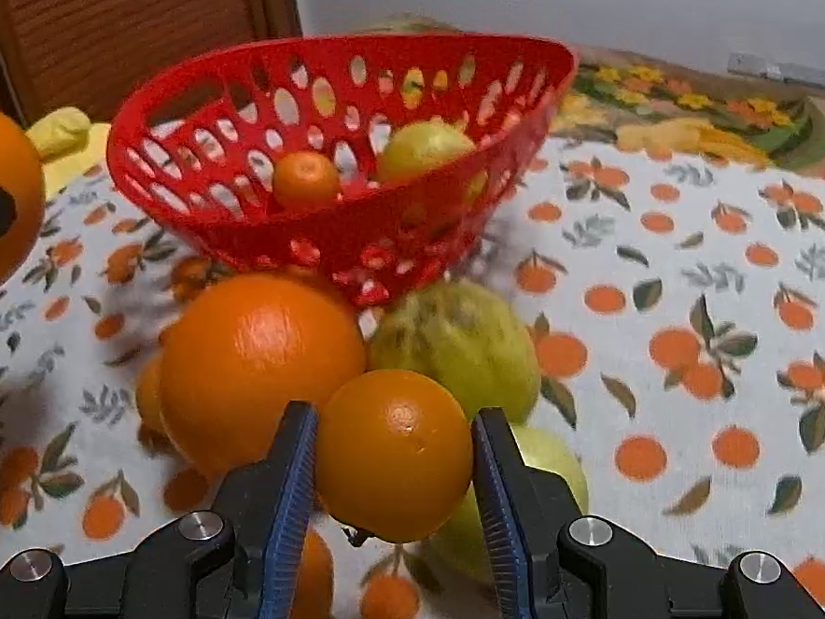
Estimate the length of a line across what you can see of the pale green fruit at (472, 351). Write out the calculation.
True span ≈ 5.7 cm
Edges: (391, 309), (540, 386)
Span in the image = √((540 − 391)² + (386 − 309)²) = 168 px
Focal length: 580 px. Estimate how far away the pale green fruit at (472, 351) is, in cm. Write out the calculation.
Distance from the camera = focal length × true span ÷ span in the image = 580 × 5.7 ÷ 168 = 19.7 cm
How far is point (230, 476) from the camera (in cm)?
9.4
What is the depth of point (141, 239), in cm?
37.8
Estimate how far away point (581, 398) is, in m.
0.226
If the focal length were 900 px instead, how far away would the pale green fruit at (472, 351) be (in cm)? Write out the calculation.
Distance from the camera = focal length × true span ÷ span in the image = 900 × 5.7 ÷ 168 = 30.5 cm
